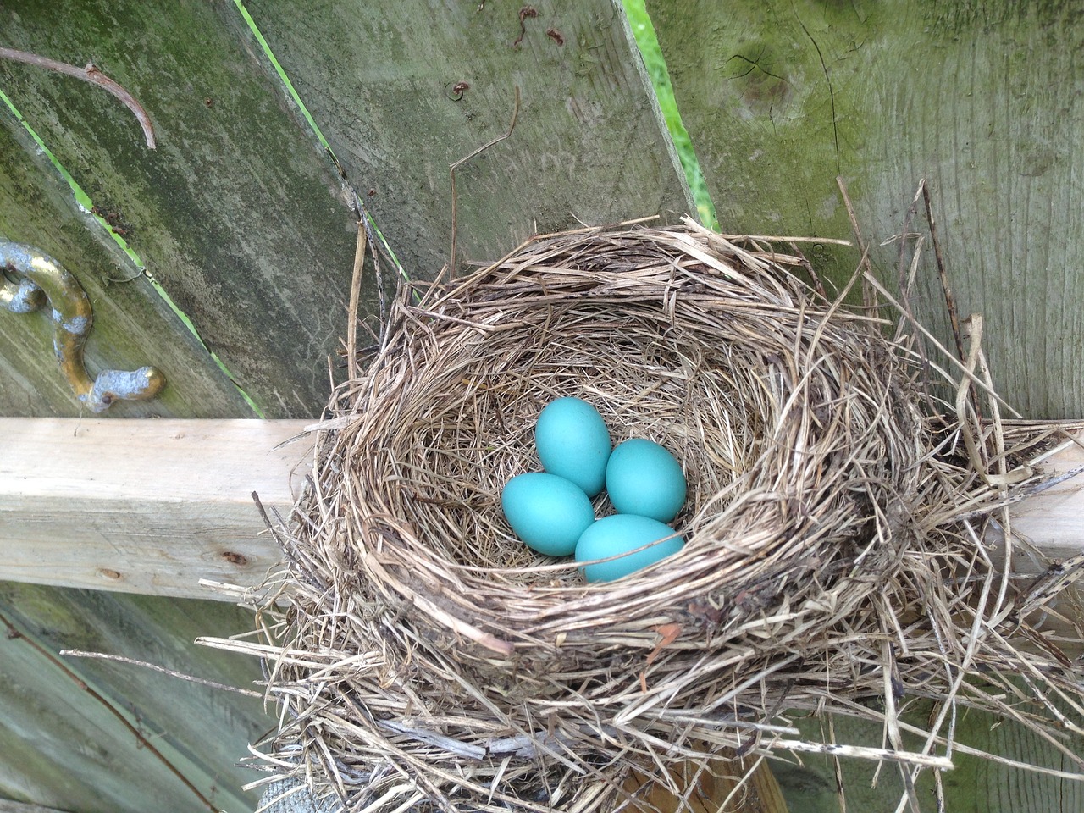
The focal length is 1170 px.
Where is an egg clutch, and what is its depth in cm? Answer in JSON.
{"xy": [583, 480], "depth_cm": 35.0}
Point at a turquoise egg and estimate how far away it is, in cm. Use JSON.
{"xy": [623, 542], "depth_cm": 31.3}
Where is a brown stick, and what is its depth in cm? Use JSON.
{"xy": [452, 182], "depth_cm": 30.1}
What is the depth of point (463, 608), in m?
0.267
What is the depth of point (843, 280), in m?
0.297
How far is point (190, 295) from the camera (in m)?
0.350
